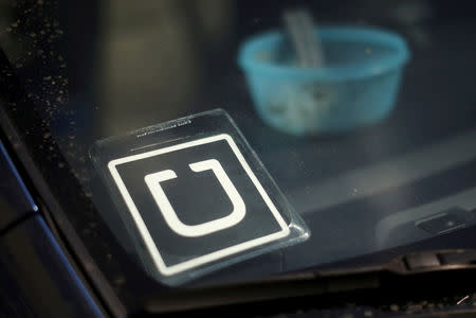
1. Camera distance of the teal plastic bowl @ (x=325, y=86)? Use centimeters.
77.1 cm.
